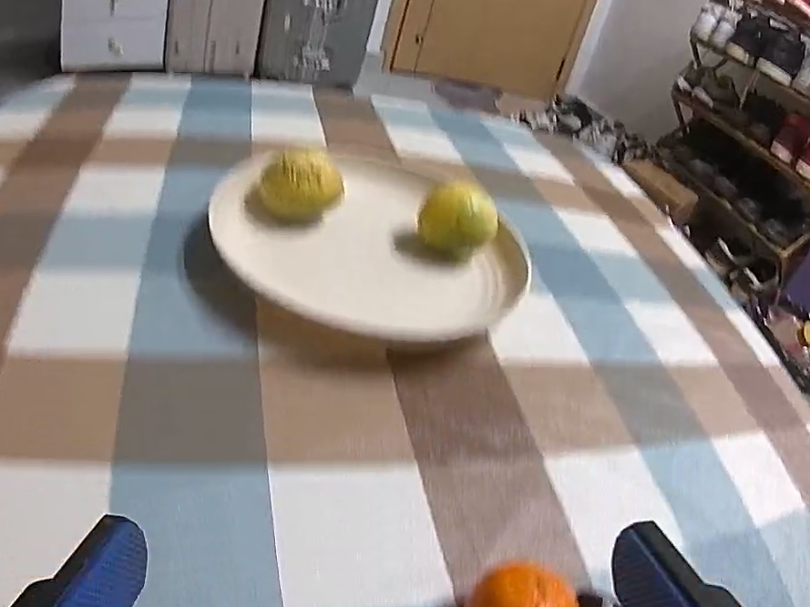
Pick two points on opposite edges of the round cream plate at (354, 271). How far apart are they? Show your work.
Real size ≈ 20.1 cm
Opposite edges: (212, 195), (521, 298)
Size in the image = √((521 − 212)² + (298 − 195)²) = 326 px
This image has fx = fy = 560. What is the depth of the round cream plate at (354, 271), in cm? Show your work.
Distance = focal length × real size / size in the image = 560 × 20.1 / 326 = 34.5 cm
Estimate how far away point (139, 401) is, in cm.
24.3
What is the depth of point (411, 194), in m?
0.415
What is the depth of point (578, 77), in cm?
244.5
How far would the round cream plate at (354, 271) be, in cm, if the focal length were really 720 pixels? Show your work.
Distance = focal length × real size / size in the image = 720 × 20.1 / 326 = 44.4 cm
